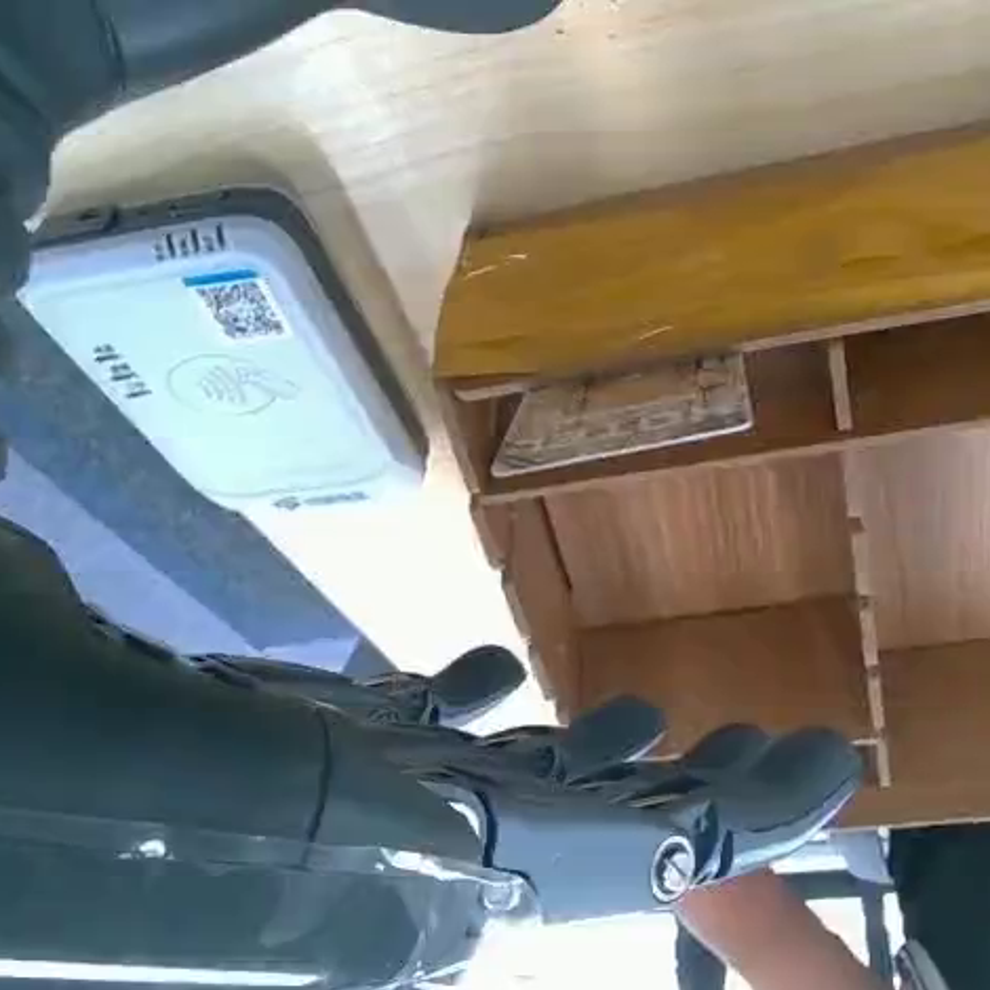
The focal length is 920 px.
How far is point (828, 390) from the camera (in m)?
0.237
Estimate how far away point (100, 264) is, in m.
0.253
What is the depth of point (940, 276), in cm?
20.7
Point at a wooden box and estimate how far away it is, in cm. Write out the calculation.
Pixel: (932, 569)
Edges: (837, 155), (976, 817)
Span in the image = √((976 - 837)² + (817 - 155)²) = 676 px
Real span ≈ 20.0 cm
Distance from the camera = focal length × real span / span in the image = 920 × 20.0 / 676 = 27.2 cm
